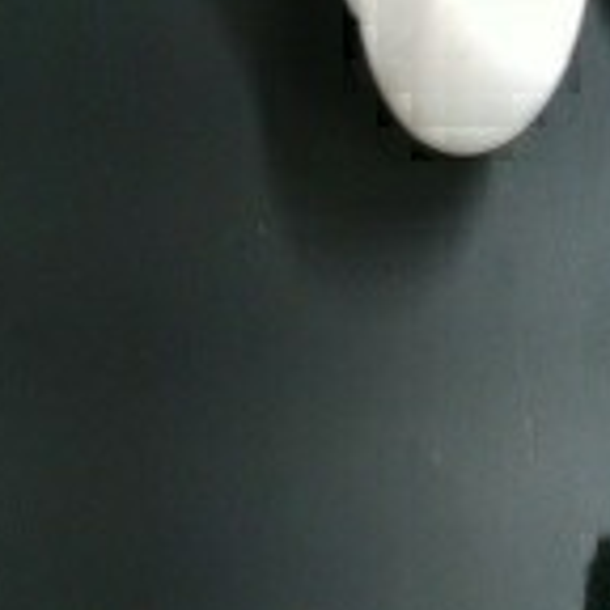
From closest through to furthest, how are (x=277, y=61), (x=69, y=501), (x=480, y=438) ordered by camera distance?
1. (x=69, y=501)
2. (x=480, y=438)
3. (x=277, y=61)

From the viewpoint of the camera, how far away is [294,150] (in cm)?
19.7

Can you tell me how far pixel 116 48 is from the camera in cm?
19.8

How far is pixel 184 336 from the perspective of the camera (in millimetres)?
177

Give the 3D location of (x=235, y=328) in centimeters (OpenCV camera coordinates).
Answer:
(-1.9, 0.4, 17.9)

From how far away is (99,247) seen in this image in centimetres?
18.0

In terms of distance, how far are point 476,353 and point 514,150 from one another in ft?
0.141

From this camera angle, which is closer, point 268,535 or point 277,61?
point 268,535

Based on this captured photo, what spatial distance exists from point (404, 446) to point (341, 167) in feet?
0.166

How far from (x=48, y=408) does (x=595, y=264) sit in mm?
154

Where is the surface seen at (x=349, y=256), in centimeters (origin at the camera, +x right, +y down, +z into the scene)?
(1.3, -0.8, 19.1)

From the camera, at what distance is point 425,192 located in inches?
7.88

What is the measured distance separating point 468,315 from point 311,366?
0.046 metres

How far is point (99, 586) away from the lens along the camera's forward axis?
6.18 inches

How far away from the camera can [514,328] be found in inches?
7.57

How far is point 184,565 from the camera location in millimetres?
161

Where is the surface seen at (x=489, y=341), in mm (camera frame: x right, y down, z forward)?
(50, 5, 190)

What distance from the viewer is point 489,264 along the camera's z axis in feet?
0.644

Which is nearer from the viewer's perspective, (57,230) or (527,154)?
(57,230)

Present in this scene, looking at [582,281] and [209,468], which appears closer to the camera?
[209,468]

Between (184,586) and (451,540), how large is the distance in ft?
0.219

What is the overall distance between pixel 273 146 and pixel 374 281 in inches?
1.47

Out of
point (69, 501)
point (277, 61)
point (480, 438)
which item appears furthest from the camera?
point (277, 61)
